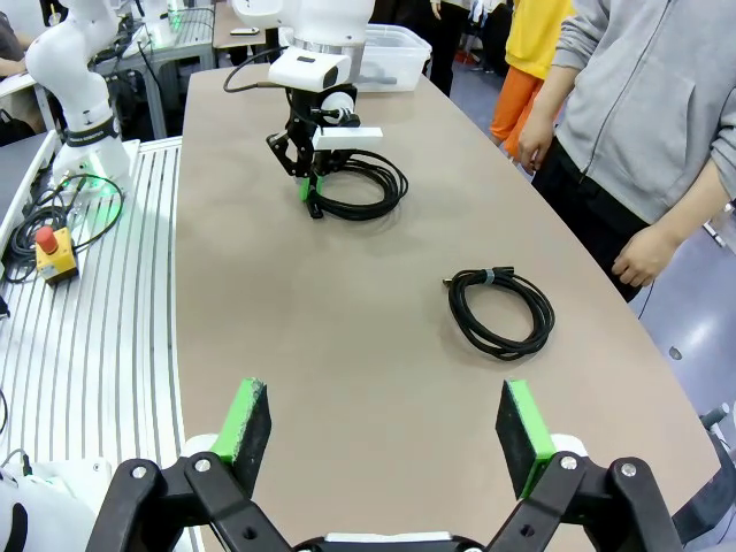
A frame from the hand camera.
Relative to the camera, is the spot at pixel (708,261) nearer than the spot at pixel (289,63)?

Nope.

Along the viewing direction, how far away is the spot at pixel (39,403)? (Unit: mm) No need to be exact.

479 mm or so.

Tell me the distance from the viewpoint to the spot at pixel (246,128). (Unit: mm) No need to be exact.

The depth is 733 mm.

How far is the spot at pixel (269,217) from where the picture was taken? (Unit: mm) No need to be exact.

Roughly 571 mm from the viewpoint.

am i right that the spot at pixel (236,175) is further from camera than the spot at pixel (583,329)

Yep.

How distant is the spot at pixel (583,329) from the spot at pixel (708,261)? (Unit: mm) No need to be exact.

About 2598 mm apart.

